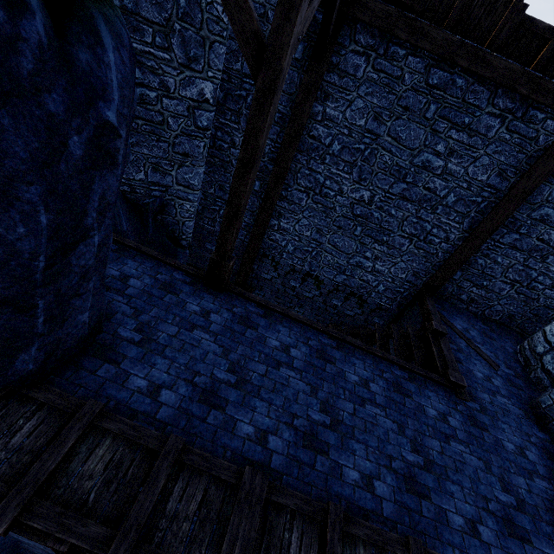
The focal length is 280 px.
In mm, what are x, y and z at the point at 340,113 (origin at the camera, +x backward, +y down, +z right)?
(-6168, -3633, 1417)

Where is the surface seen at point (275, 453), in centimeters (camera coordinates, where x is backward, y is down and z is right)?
(-347, 221, -2)

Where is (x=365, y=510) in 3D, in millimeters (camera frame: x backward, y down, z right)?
(-3340, 2813, 1070)

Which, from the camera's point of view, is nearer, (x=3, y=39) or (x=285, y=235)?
(x=3, y=39)

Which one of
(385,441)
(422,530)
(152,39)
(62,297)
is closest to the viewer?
(62,297)

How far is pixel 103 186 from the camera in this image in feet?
10.0

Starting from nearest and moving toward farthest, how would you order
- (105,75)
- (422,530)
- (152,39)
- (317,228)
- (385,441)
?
(105,75)
(422,530)
(385,441)
(152,39)
(317,228)

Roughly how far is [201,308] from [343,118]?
516 cm

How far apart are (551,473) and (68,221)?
8065 millimetres

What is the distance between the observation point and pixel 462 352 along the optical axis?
6.45m

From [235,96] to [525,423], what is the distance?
9203 mm

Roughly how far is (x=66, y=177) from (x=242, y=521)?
3871 millimetres

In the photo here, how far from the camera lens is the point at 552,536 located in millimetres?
3891

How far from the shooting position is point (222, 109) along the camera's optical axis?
21.9 feet

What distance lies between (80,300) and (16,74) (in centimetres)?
221

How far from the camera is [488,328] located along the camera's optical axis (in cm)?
773

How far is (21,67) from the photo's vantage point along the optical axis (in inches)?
89.4

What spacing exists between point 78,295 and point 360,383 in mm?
4356

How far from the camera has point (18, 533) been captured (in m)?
2.87

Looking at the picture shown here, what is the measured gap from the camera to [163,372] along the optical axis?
3748 millimetres

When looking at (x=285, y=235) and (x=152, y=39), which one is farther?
(x=285, y=235)

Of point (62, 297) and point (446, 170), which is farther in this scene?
point (446, 170)

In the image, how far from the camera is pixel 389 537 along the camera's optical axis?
3.18m
